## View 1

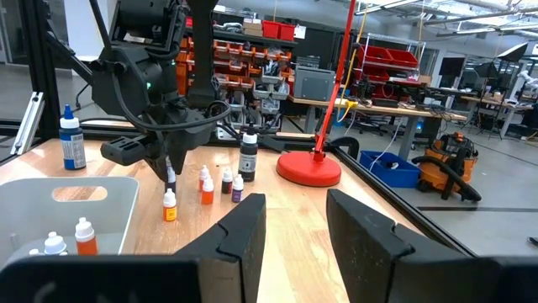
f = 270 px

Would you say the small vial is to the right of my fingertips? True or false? False.
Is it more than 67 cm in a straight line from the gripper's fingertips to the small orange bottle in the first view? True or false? False.
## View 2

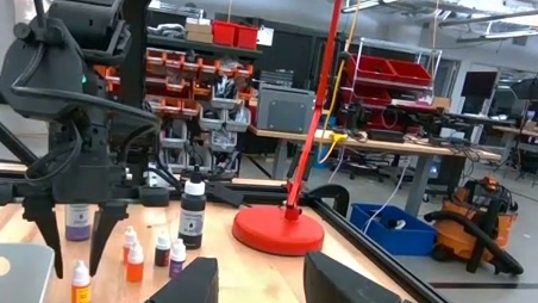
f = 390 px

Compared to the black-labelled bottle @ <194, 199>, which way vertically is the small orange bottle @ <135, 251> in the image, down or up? down
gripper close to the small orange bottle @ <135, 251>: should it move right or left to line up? left
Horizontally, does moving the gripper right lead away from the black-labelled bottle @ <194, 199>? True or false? True.
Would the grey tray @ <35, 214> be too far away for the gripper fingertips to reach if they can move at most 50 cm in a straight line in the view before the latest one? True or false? False.
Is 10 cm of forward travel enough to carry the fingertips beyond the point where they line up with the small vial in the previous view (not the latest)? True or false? False.
